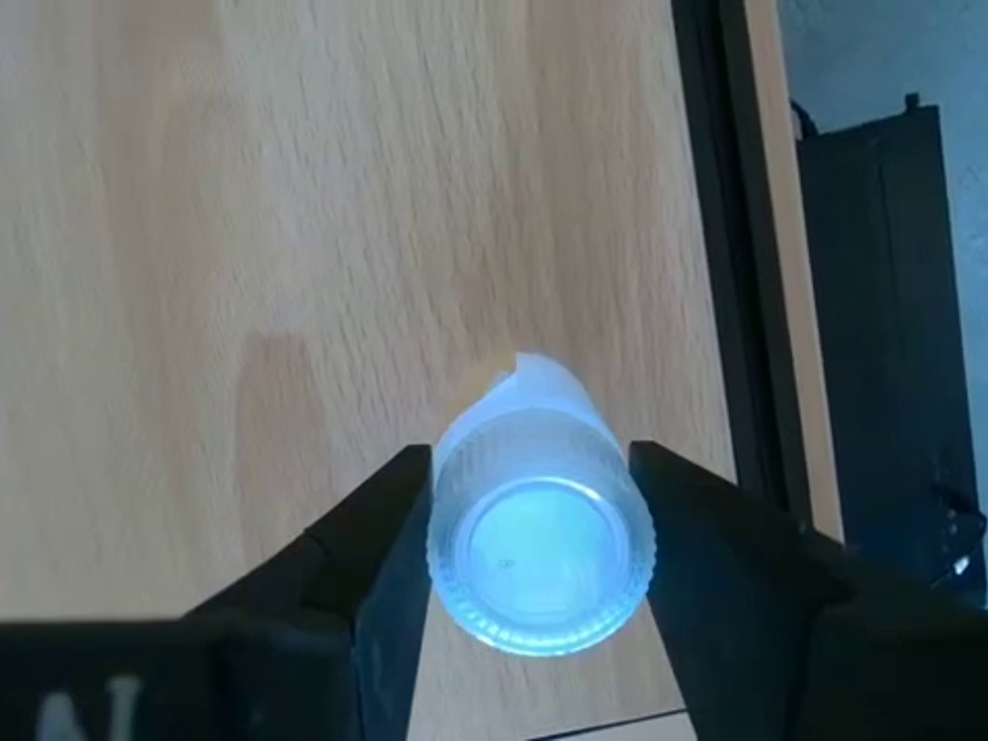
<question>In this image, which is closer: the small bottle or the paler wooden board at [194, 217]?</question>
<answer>small bottle</answer>
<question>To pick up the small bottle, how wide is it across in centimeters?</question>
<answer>3.2</answer>
